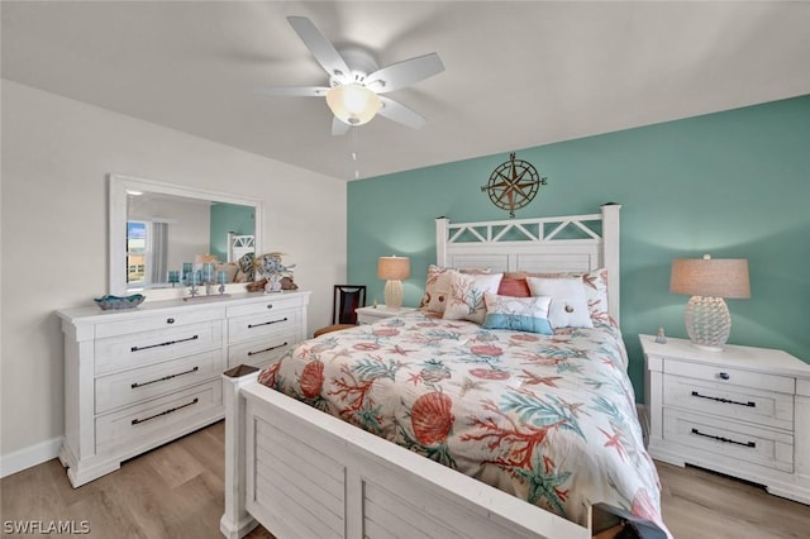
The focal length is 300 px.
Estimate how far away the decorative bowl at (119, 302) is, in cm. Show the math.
Edges: (94, 301), (145, 297)
Real size ≈ 35.2 cm
Apparent size = √((145 - 94)² + (301 - 297)²) = 51 px
Distance from the camera = focal length · real size / apparent size = 300 · 35.2 / 51 = 207.1 cm
